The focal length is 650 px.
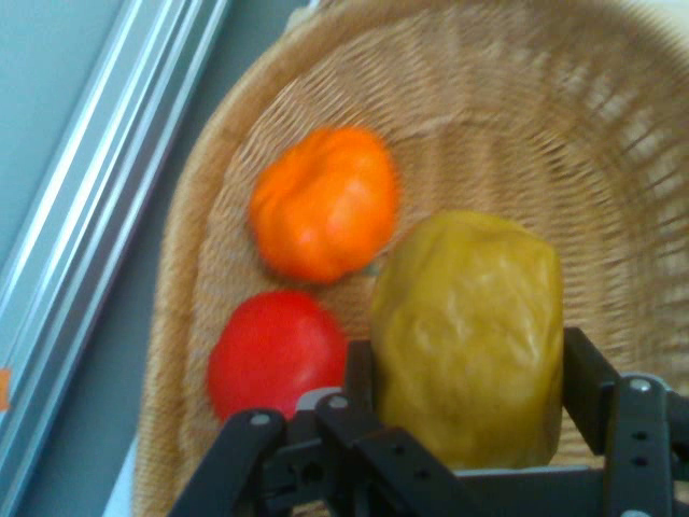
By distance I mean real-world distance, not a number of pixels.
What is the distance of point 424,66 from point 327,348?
0.165 m

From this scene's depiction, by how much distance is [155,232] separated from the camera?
564 mm

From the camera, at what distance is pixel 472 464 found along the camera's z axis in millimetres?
156

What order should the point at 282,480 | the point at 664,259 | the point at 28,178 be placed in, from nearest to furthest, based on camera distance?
the point at 282,480
the point at 664,259
the point at 28,178

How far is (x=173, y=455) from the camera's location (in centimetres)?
31.1

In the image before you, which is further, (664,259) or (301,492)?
(664,259)

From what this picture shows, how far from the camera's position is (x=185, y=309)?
1.071 ft

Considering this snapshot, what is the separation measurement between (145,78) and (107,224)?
0.121 meters

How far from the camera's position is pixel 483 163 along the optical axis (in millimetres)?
350

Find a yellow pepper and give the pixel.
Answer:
(468,335)

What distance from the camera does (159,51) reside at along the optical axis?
52.5 cm

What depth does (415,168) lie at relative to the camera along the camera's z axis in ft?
1.185

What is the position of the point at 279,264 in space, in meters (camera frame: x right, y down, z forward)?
(-0.033, 0.003, 0.327)

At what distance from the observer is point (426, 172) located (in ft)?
1.176

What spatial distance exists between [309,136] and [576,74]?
137 millimetres

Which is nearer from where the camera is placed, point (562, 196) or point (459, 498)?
point (459, 498)

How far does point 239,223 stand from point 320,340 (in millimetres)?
93

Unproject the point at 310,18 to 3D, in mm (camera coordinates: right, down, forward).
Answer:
(-17, -121, 330)
